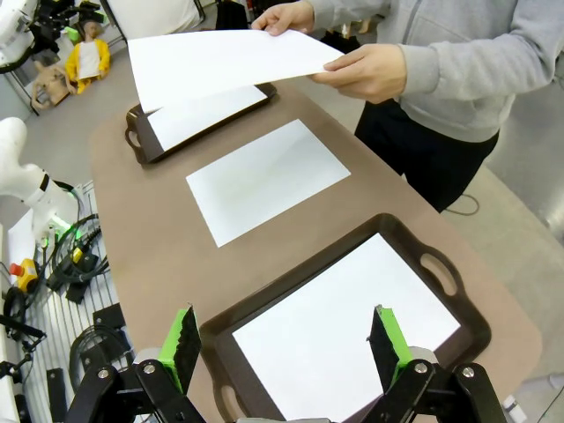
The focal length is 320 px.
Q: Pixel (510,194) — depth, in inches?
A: That's 58.9 inches.
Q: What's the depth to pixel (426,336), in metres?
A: Pixel (426,336) sits about 0.434 metres away.
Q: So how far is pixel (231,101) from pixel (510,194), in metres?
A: About 1.603 metres apart.
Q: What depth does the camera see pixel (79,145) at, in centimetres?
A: Roughly 244.2 centimetres.
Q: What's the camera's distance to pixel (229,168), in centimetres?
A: Pixel (229,168) sits about 68.2 centimetres away.
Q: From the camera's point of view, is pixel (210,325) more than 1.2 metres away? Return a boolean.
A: false
